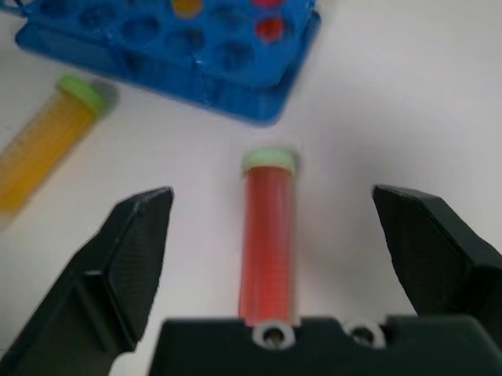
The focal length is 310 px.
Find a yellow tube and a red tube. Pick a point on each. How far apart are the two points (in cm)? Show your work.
Yellow tube: pixel (43, 149), depth ≈ 21.0 cm
Red tube: pixel (267, 231), depth ≈ 17.8 cm
Difference across the image ≈ 15.8 cm
Depth difference = 21.0 − 17.8 = 3.2 cm
Distance = √(difference across the image² + depth difference²) = √(15.8² + 3.2²) = 16.1 cm
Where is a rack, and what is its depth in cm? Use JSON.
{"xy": [211, 59], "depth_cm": 20.7}
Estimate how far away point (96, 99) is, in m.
0.225
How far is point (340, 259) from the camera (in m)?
0.192
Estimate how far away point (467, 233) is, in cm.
6.7
